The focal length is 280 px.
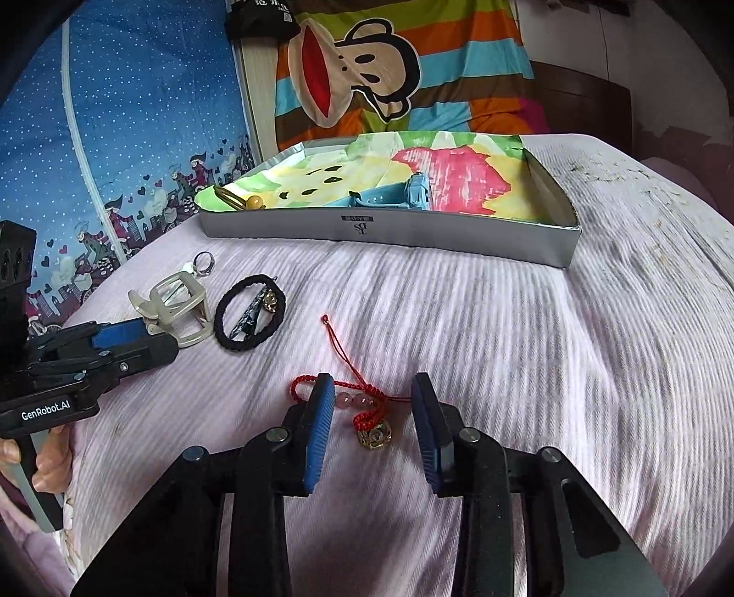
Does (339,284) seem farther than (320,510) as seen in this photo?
Yes

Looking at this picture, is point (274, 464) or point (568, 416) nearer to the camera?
point (274, 464)

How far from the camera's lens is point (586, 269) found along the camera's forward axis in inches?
6.09

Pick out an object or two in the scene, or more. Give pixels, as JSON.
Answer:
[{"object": "red cord bracelet", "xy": [362, 404]}]

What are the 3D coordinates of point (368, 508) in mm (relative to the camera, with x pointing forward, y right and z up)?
(90, 0, -77)

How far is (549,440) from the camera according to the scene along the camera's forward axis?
87 millimetres

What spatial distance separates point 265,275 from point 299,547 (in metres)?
0.17

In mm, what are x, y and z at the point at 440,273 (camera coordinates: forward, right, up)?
(168, 44, 22)

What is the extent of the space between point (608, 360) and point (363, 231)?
17.9cm

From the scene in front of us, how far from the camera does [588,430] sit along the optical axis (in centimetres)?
8.3

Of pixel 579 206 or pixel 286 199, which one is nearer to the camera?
pixel 579 206

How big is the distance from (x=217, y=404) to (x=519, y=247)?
0.681 ft

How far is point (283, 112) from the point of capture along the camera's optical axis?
3.651 feet

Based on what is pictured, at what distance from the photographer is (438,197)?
256 mm

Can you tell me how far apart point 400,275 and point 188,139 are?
101.2 centimetres

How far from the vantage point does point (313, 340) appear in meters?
0.15

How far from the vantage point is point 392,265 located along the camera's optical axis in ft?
0.59

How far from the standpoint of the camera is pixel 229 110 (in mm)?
821
